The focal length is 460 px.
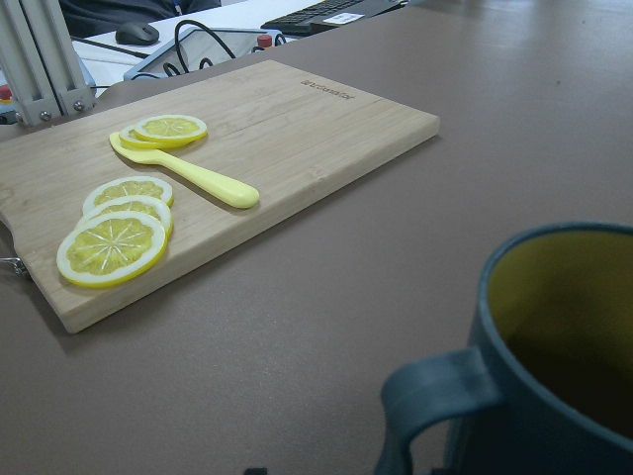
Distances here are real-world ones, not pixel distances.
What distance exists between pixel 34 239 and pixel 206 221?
0.339ft

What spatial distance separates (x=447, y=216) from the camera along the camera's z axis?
1.035ft

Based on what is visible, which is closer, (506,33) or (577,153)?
(577,153)

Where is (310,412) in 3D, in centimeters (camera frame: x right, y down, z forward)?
(-0.3, 7.6, 20.3)

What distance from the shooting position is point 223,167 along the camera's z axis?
1.117 feet

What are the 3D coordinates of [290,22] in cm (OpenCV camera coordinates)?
(-6.0, -48.6, 102.6)

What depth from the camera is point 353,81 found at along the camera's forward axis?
520mm

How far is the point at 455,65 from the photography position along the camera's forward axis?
552mm

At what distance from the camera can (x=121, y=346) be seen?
235 mm

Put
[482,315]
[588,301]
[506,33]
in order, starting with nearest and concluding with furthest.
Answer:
[482,315] < [588,301] < [506,33]

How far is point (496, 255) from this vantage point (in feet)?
0.442

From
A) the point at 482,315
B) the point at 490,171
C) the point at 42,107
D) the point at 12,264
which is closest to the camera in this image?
the point at 482,315

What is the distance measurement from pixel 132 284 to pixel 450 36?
1.927 ft

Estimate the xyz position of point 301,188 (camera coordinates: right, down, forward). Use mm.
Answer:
(-11, -36, 317)

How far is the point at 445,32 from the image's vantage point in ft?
2.187

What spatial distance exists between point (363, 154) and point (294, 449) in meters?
0.228

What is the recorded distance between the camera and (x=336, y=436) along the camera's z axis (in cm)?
19.4

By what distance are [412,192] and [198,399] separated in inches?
8.28

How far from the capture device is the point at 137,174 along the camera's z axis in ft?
1.102

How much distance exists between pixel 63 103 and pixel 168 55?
17.91 inches

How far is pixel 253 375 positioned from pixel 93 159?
0.235m

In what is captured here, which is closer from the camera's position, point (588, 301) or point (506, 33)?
point (588, 301)

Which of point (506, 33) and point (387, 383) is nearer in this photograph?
point (387, 383)
